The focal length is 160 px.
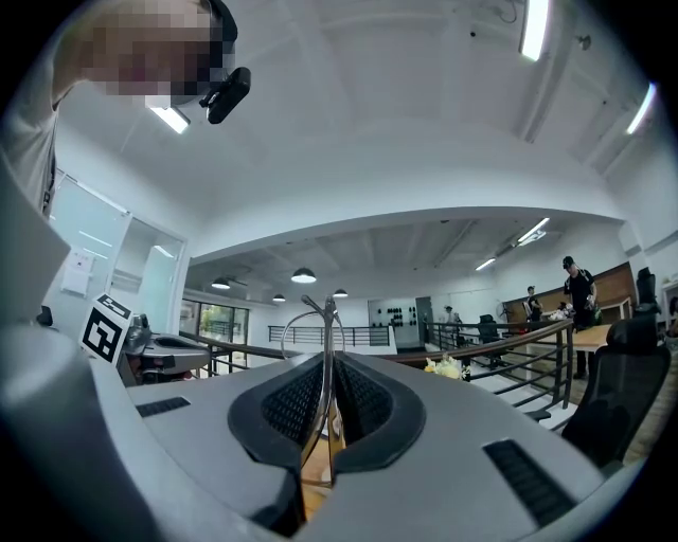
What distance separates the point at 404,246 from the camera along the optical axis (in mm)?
4659

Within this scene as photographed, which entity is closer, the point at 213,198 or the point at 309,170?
the point at 309,170

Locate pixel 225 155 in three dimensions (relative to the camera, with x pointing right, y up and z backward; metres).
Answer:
(-1.725, 1.808, -1.843)

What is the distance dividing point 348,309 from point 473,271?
5.284m

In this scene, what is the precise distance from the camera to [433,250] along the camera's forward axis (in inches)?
185.80

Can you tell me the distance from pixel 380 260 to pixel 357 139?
4.242 meters

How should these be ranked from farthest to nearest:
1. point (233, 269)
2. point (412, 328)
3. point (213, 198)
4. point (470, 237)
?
point (412, 328), point (233, 269), point (470, 237), point (213, 198)

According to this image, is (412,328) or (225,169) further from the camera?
(412,328)

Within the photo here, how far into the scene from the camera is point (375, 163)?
5.325 feet

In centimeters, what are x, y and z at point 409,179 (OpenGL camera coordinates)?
(74.6, 95.3, -143.1)

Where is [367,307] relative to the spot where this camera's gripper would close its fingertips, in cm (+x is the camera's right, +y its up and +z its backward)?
(122.5, -138.9, -621.0)

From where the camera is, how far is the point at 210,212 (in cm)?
230.2

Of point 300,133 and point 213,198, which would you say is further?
point 213,198

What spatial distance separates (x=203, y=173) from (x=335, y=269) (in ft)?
16.184

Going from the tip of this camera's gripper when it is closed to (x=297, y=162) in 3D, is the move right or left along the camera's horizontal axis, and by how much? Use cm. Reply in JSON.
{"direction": "left", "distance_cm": 56.2}

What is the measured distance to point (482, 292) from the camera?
481.6 cm

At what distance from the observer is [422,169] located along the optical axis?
143.5 centimetres

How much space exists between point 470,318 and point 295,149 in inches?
275.94

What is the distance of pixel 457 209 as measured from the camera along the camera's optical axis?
3.972 ft

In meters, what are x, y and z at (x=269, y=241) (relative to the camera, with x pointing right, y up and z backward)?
(-0.781, 0.349, -1.763)

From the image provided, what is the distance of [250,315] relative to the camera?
256.21 inches

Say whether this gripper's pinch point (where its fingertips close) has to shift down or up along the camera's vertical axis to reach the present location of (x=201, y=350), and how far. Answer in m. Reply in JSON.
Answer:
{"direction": "down", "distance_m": 0.069}

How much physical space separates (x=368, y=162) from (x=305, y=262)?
13.719 ft

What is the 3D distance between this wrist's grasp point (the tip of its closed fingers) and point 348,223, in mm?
1490

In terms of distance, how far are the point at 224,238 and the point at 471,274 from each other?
7575 mm

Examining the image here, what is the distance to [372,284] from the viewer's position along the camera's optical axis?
614.7 centimetres

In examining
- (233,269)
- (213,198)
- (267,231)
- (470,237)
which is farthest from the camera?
(233,269)
